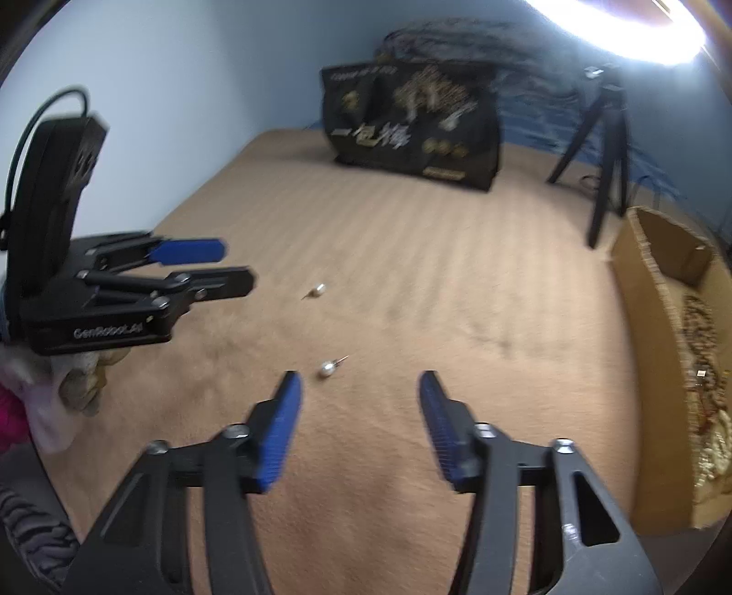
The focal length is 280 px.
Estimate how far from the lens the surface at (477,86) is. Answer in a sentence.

The camera is separated from the surface at (477,86) by 20.5cm.

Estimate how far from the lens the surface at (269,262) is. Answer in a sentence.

The camera is separated from the surface at (269,262) by 25.4cm.

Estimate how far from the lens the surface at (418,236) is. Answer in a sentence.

The camera is separated from the surface at (418,236) by 24.5cm.

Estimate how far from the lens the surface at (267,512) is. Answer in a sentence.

The camera is separated from the surface at (267,512) by 12.4cm.

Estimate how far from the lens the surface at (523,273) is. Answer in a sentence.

The camera is separated from the surface at (523,273) by 20.1cm.

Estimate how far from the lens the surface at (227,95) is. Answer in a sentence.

The camera is separated from the surface at (227,95) by 39.5cm.

